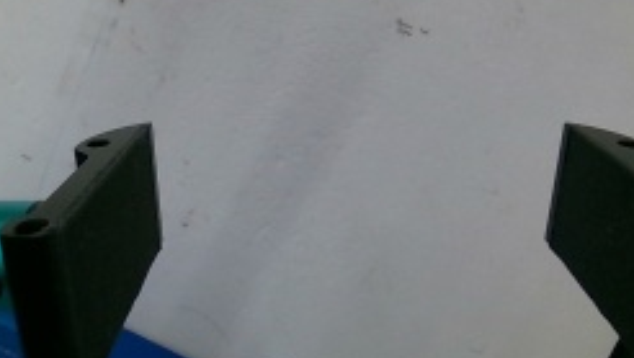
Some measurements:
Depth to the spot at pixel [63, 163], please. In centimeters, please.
27.8 centimeters
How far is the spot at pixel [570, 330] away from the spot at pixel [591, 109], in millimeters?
111 millimeters
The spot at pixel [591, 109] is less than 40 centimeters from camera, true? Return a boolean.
True
